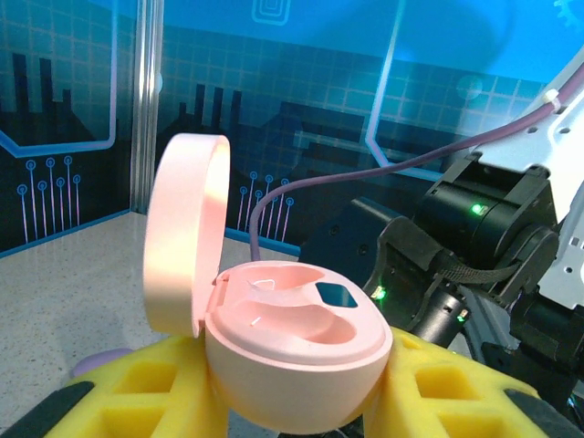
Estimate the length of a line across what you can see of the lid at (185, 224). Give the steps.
Actual size: about 3.9 cm
Endpoints: (172, 333), (196, 135)
Size in pixels = sqrt((196 - 172)^2 + (333 - 135)^2) = 199 px
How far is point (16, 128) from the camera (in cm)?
55.1
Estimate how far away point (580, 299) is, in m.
0.347
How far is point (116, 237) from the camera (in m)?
0.667
